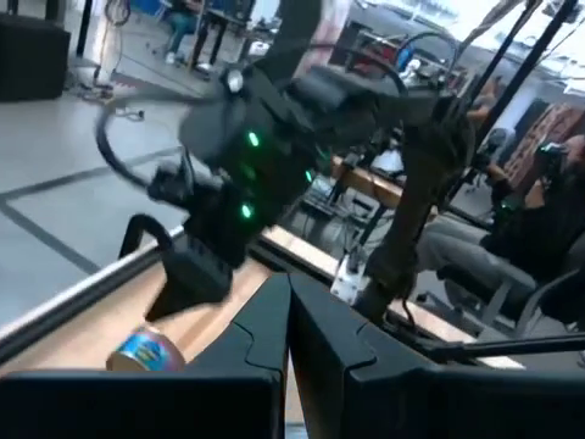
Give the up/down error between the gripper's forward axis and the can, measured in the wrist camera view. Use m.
down by 0.211
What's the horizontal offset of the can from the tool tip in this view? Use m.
left by 0.122
